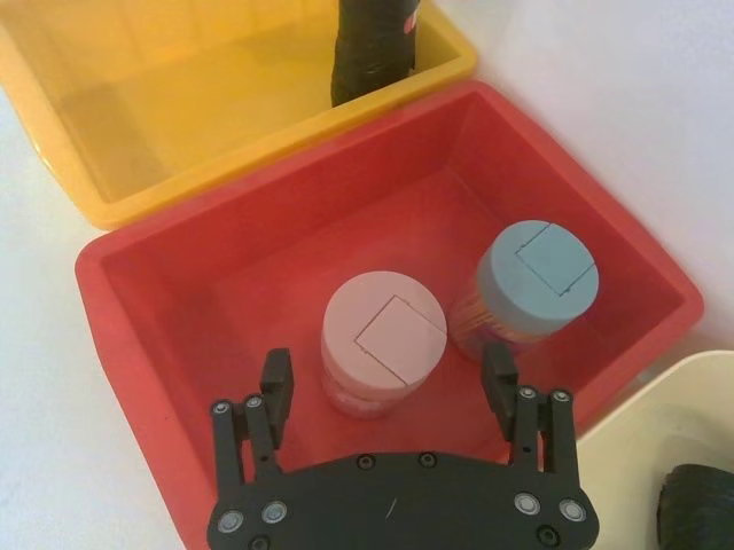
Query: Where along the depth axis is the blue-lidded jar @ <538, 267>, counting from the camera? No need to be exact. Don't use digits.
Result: Nineteen centimetres.
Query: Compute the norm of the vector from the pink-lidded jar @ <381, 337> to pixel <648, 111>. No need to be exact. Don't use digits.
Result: Seventeen centimetres.
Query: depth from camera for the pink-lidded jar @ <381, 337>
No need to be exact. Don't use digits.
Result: Seventeen centimetres.
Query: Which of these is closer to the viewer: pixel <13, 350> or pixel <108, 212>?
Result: Pixel <108, 212>.
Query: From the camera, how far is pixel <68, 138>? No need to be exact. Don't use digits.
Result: Twenty-two centimetres.
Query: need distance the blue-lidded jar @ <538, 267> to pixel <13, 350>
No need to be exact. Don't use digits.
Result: Twenty-seven centimetres.
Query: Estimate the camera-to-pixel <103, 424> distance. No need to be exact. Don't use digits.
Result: Twenty-three centimetres.
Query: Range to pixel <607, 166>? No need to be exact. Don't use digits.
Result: Twenty-four centimetres.
